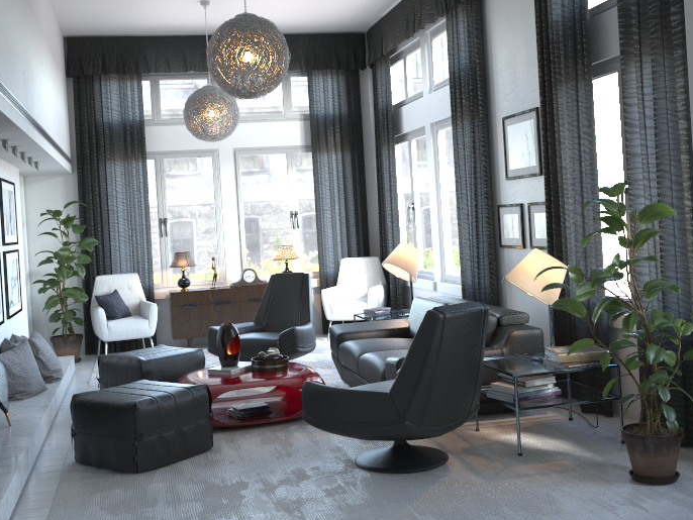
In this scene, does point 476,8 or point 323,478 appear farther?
point 476,8

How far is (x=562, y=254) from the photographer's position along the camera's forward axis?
571cm

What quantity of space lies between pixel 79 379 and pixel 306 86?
4055 mm

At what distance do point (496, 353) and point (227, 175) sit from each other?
16.7ft

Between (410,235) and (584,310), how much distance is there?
516cm

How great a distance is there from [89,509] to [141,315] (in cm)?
510

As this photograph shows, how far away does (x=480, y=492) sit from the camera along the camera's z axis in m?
4.02

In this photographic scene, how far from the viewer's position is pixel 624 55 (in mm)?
4763

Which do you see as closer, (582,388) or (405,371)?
(405,371)

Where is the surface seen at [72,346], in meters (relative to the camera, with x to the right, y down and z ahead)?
(-2.67, 0.84, 8.73)

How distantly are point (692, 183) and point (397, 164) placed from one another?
5435 millimetres

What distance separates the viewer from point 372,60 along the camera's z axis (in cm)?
937

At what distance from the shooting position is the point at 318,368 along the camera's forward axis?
7606 millimetres

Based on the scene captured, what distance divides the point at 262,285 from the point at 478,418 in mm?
4310

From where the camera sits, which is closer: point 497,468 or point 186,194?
point 497,468

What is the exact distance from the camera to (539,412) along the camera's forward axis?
5.51 meters

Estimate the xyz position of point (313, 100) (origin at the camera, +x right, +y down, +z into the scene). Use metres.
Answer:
(-0.36, -1.74, 9.71)

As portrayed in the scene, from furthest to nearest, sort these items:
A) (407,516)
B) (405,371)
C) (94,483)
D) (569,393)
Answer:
(569,393)
(94,483)
(405,371)
(407,516)

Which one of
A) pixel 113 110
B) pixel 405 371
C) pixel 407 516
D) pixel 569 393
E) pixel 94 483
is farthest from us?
pixel 113 110

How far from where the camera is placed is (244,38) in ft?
17.0

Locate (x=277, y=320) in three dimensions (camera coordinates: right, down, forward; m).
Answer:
(-0.58, 0.51, 7.52)

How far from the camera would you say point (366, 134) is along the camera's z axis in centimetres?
999

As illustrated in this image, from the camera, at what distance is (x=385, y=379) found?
546cm
